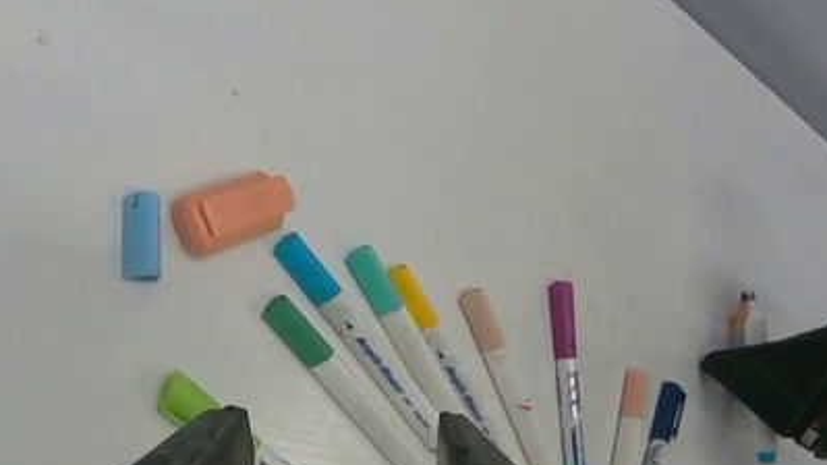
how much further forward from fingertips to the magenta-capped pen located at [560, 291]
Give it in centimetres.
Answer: 21.1 cm
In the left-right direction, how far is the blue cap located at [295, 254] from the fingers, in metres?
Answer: 0.025 m to the left
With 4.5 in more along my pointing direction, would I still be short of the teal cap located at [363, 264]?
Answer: yes
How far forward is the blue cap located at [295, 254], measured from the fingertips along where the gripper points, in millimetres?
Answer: 147 mm
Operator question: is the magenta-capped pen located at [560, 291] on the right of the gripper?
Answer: yes
